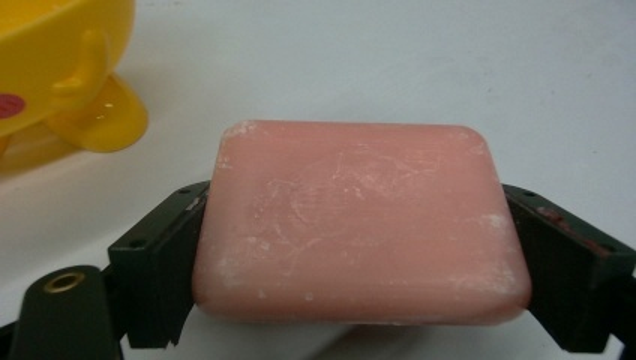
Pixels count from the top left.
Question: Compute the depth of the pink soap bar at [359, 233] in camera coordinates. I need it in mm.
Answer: It's 72 millimeters away.

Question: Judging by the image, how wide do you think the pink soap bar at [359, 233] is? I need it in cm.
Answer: Around 4.9 centimeters across.

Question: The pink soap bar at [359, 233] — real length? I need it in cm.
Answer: Somewhere around 7.1 centimeters.

